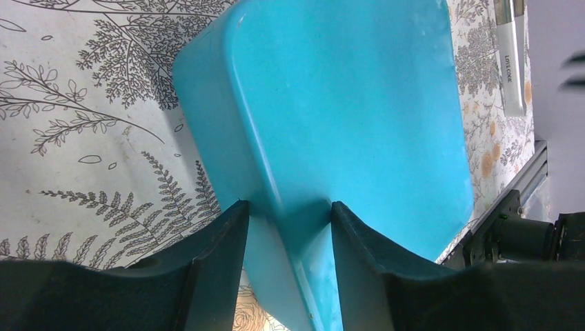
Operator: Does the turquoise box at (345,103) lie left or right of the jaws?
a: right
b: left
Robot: a
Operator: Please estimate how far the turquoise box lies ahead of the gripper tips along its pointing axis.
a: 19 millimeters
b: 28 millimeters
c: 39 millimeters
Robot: c
